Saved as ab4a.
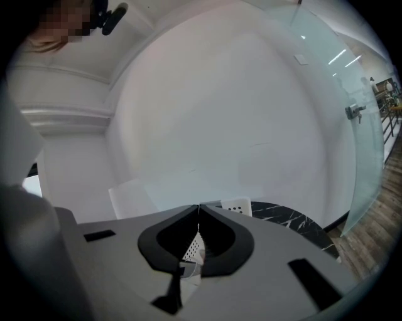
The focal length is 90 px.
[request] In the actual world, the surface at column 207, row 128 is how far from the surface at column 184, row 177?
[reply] 14.7 inches
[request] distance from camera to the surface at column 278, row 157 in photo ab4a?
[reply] 18.0 inches
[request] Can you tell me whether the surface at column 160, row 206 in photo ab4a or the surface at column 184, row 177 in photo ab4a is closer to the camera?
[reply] the surface at column 184, row 177 in photo ab4a
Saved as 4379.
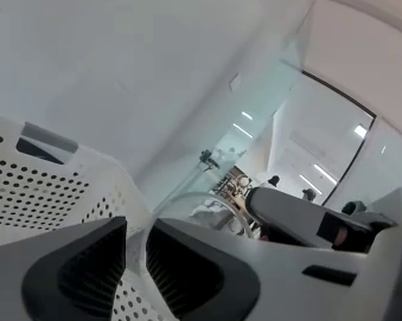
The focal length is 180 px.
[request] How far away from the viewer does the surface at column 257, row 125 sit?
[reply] 68.5 inches
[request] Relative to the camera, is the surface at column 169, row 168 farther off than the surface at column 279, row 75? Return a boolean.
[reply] false
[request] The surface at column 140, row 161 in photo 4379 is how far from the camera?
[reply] 35.1 inches
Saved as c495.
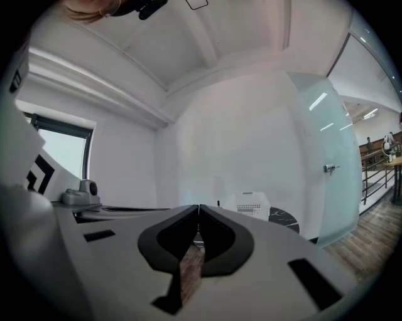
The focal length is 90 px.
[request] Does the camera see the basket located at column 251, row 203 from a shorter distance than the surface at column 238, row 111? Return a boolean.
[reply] true
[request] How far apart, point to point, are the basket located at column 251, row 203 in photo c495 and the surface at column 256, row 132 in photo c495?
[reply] 31.7 inches
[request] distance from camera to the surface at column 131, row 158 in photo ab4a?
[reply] 34.6 inches
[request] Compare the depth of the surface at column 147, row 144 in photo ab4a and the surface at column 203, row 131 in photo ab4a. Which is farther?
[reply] the surface at column 147, row 144 in photo ab4a
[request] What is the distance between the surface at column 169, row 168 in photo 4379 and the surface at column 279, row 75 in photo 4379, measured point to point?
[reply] 47.2 inches
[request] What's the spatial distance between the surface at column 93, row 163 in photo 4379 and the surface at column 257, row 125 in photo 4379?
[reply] 66.6 inches
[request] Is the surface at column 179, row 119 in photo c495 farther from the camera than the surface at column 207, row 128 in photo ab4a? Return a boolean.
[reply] true
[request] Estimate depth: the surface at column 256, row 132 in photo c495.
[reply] 40.6 inches
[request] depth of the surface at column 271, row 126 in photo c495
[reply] 37.7 inches
